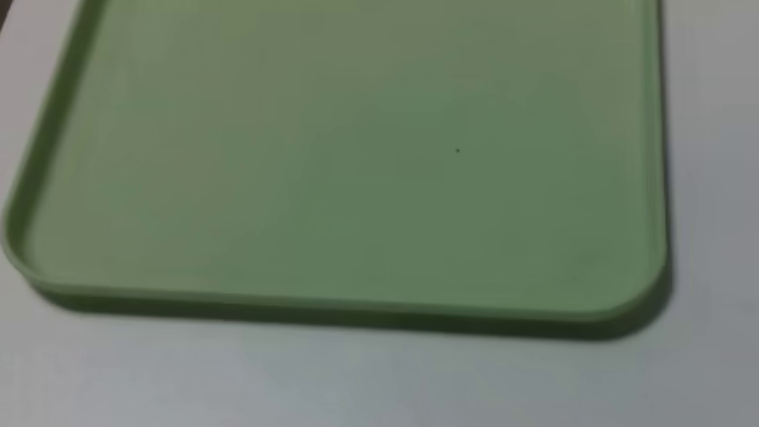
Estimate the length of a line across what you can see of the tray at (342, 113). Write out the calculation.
Real size ≈ 26.0 cm
Edges: (40, 120), (662, 120)
Size in pixels = 662 − 40 = 622 px
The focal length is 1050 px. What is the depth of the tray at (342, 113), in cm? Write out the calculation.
Distance = focal length × real size / size in pixels = 1050 × 26.0 / 622 = 43.9 cm
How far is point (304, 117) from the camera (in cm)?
44.9
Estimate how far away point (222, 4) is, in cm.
48.4
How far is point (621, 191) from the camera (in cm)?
42.8
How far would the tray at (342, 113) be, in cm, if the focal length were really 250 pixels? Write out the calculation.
Distance = focal length × real size / size in pixels = 250 × 26.0 / 622 = 10.5 cm
